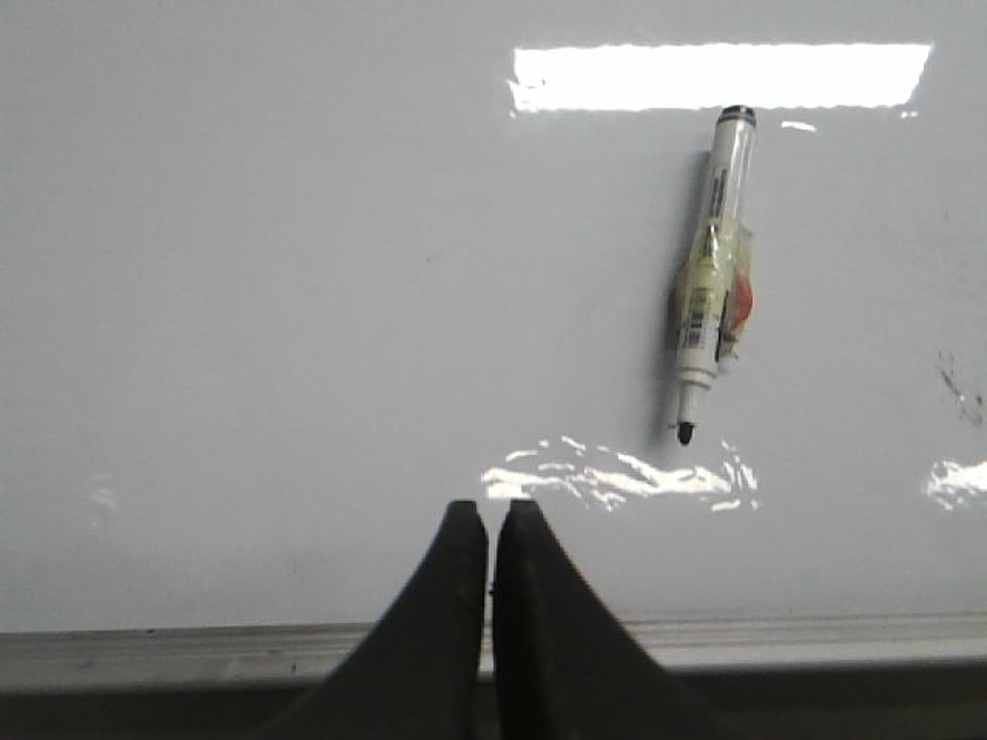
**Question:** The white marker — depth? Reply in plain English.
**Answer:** The camera is separated from the white marker by 27.2 cm.

